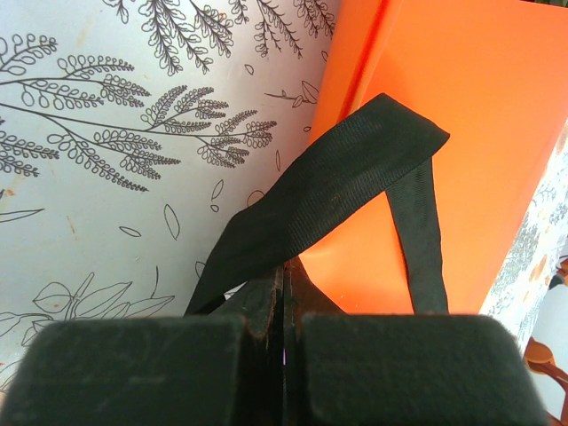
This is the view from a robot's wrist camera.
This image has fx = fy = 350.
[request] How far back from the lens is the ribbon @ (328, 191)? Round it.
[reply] 11 cm
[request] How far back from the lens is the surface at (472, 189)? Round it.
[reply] 23 cm
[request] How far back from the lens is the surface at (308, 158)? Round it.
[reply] 12 cm
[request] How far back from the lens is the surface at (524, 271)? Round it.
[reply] 47 cm
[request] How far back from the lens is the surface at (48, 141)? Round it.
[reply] 9 cm
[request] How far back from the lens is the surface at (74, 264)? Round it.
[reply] 10 cm
